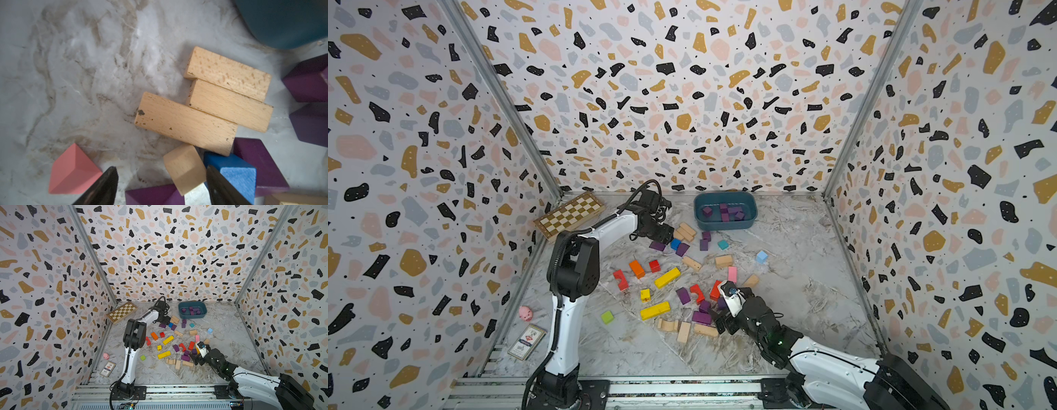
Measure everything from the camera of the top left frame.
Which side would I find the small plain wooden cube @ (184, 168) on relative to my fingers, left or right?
Right.
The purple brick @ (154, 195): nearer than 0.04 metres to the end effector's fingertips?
Yes.
